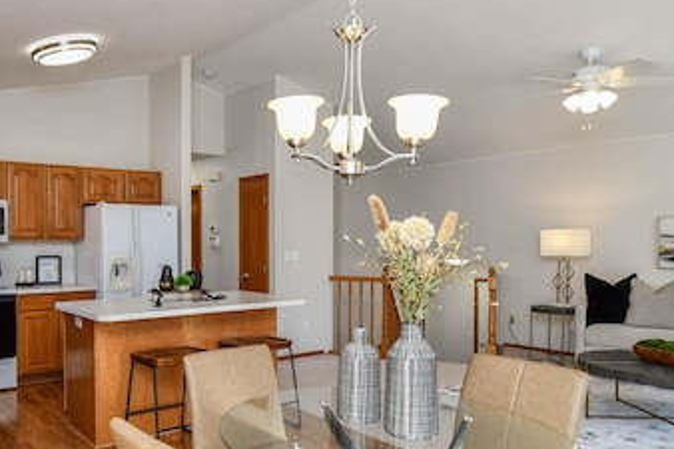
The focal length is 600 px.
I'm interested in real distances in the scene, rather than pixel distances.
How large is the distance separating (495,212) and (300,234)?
261 cm

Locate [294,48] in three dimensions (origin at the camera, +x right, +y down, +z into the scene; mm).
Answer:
(-440, -1647, 5766)

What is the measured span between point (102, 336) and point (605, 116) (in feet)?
17.5

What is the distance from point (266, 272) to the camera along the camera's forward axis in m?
6.57

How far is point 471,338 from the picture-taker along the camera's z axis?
789 cm

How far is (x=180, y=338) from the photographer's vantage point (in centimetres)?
405

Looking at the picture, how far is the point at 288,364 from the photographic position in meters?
6.35

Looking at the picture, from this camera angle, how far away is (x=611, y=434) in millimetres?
4448

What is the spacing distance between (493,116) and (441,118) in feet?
1.80

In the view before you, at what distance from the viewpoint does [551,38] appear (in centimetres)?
506

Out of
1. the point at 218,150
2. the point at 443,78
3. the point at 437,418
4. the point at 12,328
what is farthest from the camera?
the point at 218,150

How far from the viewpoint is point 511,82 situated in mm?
5982

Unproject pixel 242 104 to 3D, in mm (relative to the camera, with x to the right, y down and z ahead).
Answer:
(-1122, -1373, 6905)

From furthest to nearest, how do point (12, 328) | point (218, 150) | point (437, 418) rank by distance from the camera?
point (218, 150), point (12, 328), point (437, 418)

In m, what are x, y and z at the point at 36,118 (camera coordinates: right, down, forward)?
(-2.98, -1.06, 5.56)

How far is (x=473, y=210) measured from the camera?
8.15m

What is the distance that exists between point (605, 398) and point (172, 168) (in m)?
4.43

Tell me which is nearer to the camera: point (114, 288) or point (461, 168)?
point (114, 288)

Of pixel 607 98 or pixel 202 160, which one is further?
pixel 202 160

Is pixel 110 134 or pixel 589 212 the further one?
pixel 589 212

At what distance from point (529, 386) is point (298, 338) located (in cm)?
445

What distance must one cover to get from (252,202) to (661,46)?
3.89 m

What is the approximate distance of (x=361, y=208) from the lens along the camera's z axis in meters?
9.13
